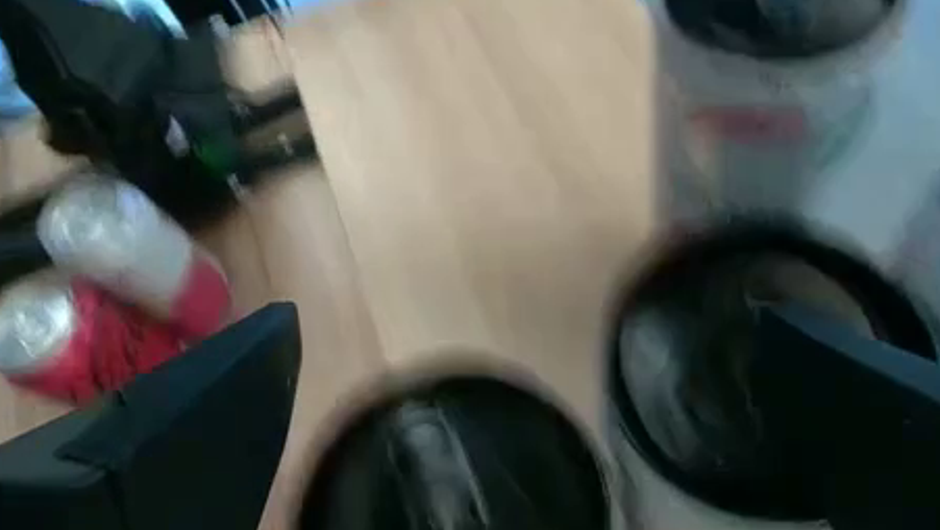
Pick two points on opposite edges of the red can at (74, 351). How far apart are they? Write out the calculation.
Real span: about 6.1 cm
Endpoints: (50, 396), (105, 295)
Span in pixels = sqrt((105 - 50)^2 + (396 - 295)^2) = 115 px
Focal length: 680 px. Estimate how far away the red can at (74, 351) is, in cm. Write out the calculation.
Depth = focal length * real span / span in pixels = 680 * 6.1 / 115 = 36.1 cm
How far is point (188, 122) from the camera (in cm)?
54.0
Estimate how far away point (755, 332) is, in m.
0.111
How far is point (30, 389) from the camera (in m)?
0.370
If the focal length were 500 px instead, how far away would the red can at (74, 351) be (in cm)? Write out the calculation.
Depth = focal length * real span / span in pixels = 500 * 6.1 / 115 = 26.5 cm
